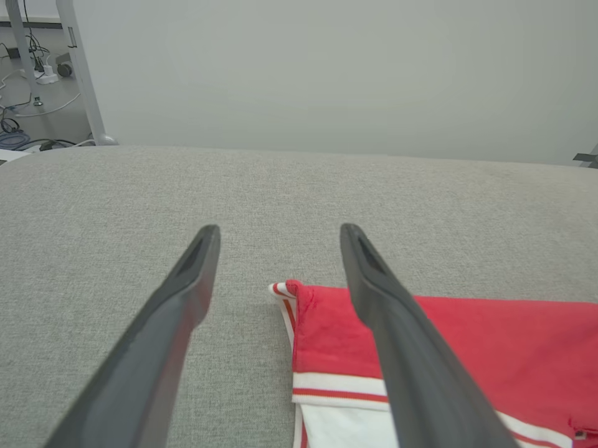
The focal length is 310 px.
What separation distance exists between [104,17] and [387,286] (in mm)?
653

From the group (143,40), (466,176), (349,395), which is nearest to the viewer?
(349,395)

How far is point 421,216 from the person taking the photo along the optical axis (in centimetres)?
34.8

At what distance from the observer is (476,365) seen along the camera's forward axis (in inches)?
8.72

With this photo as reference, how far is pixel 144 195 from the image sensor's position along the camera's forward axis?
313mm

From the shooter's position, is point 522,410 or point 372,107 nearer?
point 522,410

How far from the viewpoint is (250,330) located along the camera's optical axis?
0.221m

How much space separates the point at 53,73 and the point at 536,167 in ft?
6.716

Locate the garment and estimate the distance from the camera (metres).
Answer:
[493,348], 0.232 metres

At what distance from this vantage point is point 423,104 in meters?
0.659

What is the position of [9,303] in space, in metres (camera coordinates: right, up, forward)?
(-0.218, -0.061, 0.204)

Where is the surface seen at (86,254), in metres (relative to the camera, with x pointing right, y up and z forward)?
(-0.184, -0.027, 0.245)

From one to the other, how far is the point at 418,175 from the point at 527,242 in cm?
14.7

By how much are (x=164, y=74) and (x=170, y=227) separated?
16.65 inches

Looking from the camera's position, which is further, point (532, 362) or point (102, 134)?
point (102, 134)

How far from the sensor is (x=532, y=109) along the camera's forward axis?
696 mm

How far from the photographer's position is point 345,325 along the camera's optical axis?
0.665ft

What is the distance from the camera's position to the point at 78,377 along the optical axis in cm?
17.9
